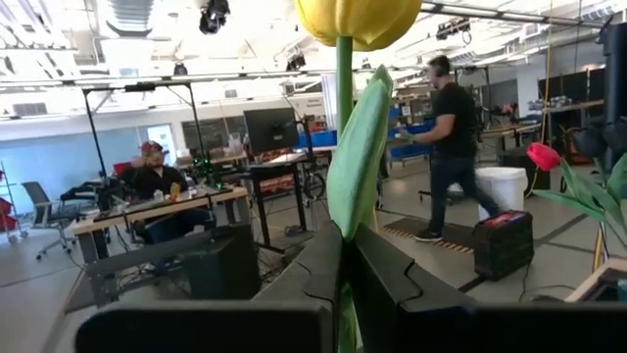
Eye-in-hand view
- sensor-to-point at 193,287 distance: 2.0 metres
- the point at 588,36 vs the point at 26,21 nearer: The point at 26,21
- farther from viewpoint the point at 467,120 vs the point at 404,165: The point at 404,165
- true distance the point at 467,120 to the point at 588,36: 3.8 metres
- lens-to-point at 429,261 distance: 2.6 metres
